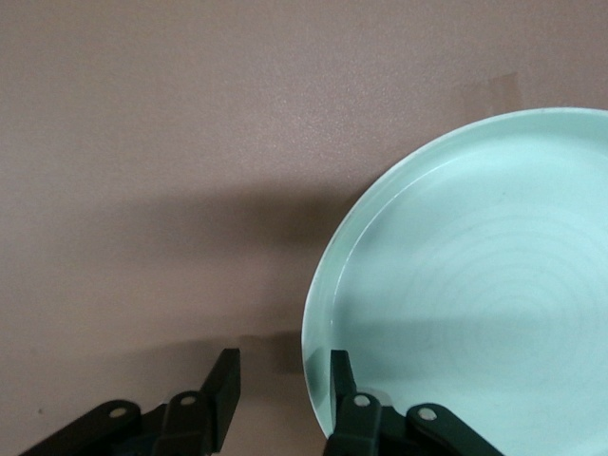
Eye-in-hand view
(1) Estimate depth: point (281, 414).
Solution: It's about 17.8 centimeters away.
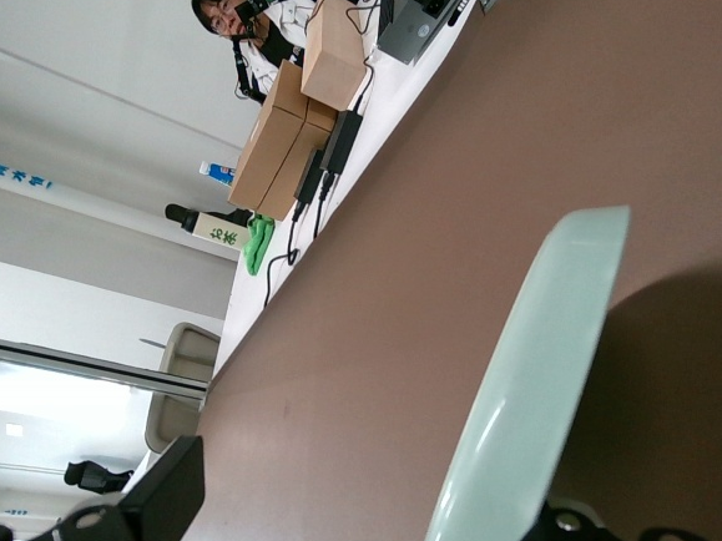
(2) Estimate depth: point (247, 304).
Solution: It's about 119.9 centimeters away.
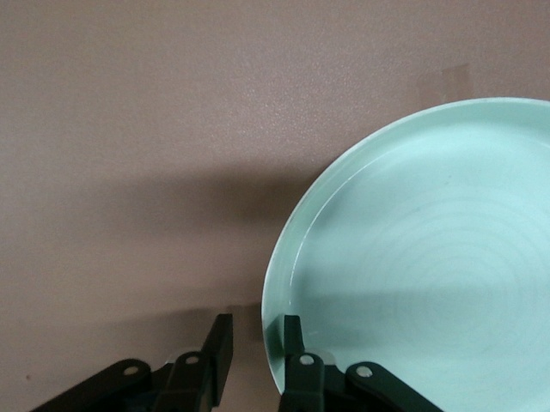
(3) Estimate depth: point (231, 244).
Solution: It's about 16.2 centimeters away.
